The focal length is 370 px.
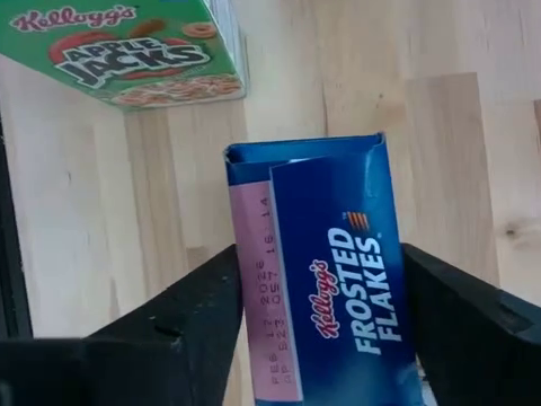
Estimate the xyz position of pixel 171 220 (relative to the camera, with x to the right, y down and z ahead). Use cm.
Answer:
(-5.6, 1.0, 21.7)

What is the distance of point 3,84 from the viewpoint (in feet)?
0.741

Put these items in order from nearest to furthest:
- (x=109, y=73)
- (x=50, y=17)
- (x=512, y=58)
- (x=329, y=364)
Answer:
(x=329, y=364), (x=50, y=17), (x=109, y=73), (x=512, y=58)

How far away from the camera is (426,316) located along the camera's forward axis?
0.085m

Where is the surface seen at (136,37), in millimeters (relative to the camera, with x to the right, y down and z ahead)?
(-46, -57, 130)

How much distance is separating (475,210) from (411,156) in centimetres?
4.6

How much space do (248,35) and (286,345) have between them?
17.9cm

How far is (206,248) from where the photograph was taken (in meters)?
0.215

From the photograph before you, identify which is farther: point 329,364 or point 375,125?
point 375,125

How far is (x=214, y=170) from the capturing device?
21.4 centimetres

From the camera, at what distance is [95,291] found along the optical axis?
8.78 inches

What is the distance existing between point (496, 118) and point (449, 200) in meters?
0.052

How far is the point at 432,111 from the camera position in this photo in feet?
0.655

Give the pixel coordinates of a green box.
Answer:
[129, 51]

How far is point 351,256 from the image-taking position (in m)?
0.086

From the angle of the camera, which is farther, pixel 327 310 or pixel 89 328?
pixel 89 328

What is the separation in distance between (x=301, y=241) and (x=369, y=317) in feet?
0.077

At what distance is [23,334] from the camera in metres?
0.226
